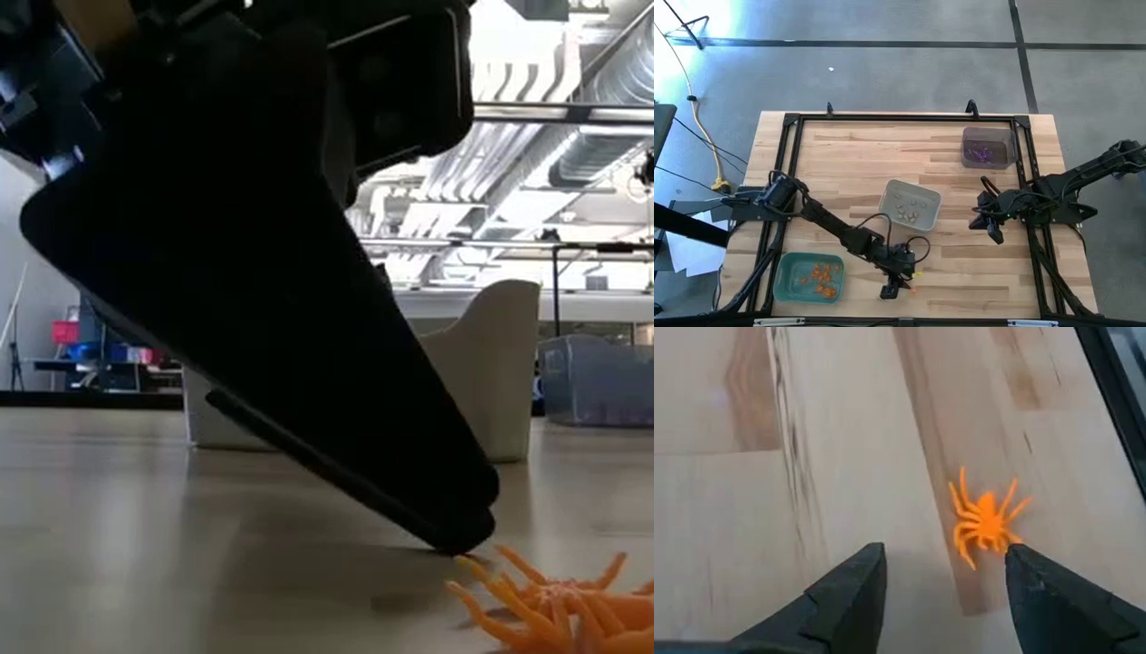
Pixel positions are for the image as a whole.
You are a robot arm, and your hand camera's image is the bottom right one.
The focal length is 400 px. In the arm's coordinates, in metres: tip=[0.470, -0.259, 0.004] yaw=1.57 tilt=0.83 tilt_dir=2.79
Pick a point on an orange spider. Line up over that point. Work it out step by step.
Orange spider: pixel (985, 521)
Spot straight below the gripper: (936, 571)
Offset right in the image ~ 0.017 m
Offset up in the image ~ 0.017 m
Image right, in the arm's axes = (cos(yaw), sin(yaw)) = (cos(1.57), sin(1.57)) = (0.001, 1.000)
Image up, in the arm's axes = (-sin(yaw), cos(yaw)) = (-1.000, 0.001)
Move = offset right * image right + offset up * image up = 0.017 * (0.001, 1.000) + 0.017 * (-1.000, 0.001) = (-0.017, 0.017) m
Goal = tip + move = (0.470, -0.259) + (-0.017, 0.017) = (0.453, -0.242) m
Distance to move = sqrt((-0.017)**2 + 0.017**2) = 0.024 m
Already lined up (within 0.02 m)? 0.024 >= 0.02, so no
